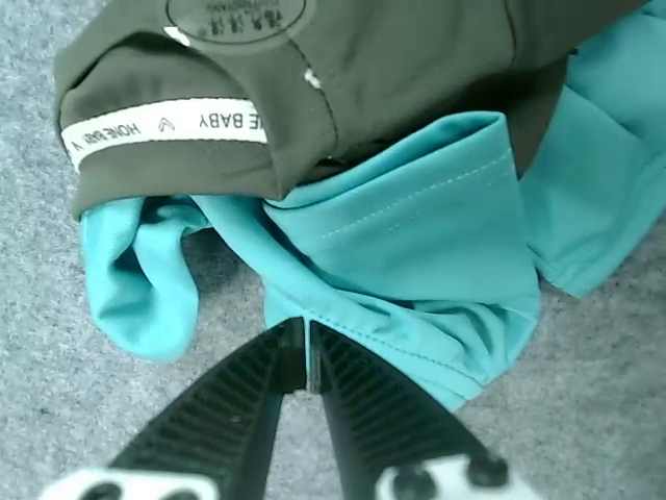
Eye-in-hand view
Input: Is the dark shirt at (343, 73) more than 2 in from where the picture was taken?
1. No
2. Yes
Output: 2
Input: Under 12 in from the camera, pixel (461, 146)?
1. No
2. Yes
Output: 2
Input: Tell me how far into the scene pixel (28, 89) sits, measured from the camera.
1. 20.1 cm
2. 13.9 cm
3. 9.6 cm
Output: 1
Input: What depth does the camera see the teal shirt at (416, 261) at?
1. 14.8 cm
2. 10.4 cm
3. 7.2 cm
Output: 1
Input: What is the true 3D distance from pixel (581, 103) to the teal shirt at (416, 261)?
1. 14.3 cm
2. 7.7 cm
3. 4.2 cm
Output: 2
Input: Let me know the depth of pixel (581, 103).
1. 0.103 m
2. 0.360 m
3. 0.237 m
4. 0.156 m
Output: 4
